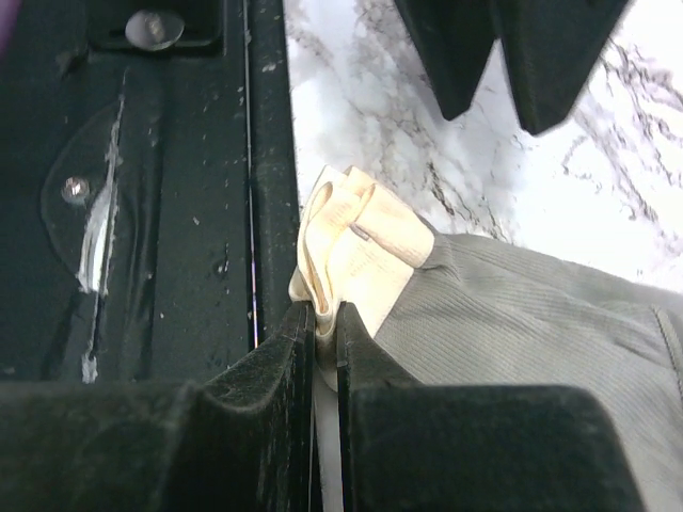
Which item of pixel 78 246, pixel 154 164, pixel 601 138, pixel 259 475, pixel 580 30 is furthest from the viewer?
pixel 601 138

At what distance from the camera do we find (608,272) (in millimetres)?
189

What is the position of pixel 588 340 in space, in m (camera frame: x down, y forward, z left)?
(0.033, 0.166, -0.098)

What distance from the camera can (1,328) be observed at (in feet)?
0.527

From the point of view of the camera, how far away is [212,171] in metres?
0.199

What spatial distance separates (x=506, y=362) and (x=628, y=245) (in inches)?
3.77

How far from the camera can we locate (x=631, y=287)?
0.182 m

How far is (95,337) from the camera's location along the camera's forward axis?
0.535ft

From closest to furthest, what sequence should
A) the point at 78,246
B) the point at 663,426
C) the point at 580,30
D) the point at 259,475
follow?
the point at 259,475 → the point at 580,30 → the point at 663,426 → the point at 78,246

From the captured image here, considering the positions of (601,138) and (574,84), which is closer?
(574,84)

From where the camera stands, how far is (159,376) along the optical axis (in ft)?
0.526

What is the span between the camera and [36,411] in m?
0.034

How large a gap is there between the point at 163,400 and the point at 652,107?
0.291 metres

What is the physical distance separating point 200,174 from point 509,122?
162 mm

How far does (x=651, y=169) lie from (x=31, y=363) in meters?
0.297

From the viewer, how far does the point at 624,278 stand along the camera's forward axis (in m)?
0.185

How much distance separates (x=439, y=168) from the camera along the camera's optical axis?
8.16 inches

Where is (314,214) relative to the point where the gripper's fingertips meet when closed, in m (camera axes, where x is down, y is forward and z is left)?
(-0.036, 0.006, 0.006)

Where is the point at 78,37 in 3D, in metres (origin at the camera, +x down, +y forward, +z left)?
(-0.119, 0.223, 0.144)

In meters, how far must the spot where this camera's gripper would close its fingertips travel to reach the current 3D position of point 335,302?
0.010

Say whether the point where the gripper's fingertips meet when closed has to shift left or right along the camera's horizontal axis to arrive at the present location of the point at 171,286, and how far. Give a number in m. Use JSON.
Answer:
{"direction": "left", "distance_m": 0.067}

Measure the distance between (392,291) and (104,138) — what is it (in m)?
0.156

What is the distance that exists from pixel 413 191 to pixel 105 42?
182 mm

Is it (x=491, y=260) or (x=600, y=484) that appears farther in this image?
(x=491, y=260)

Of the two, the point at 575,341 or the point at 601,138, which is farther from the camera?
the point at 601,138

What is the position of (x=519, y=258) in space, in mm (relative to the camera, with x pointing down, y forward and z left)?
(0, 182, -76)

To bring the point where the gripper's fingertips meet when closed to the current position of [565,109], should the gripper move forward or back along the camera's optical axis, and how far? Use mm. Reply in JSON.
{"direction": "back", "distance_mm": 21}
